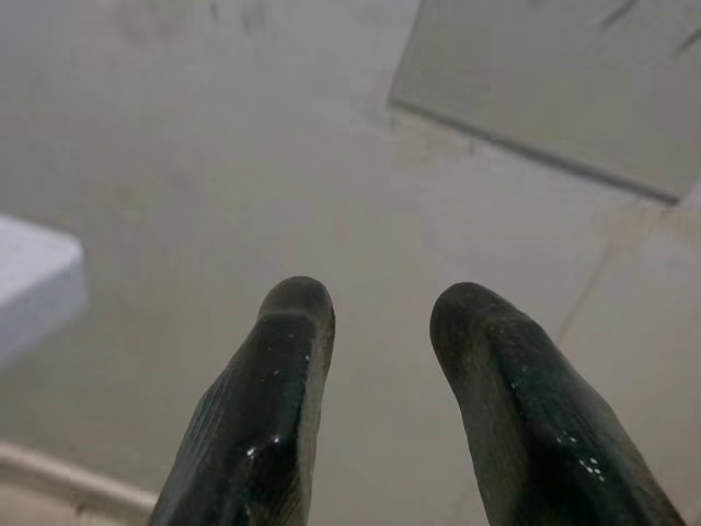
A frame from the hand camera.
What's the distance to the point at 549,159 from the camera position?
42.7 centimetres
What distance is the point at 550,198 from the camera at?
44.3 centimetres
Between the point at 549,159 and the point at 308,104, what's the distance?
23.9 centimetres
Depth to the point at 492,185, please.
44.5 centimetres
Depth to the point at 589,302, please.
48.4 centimetres
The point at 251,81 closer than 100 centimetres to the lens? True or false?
true
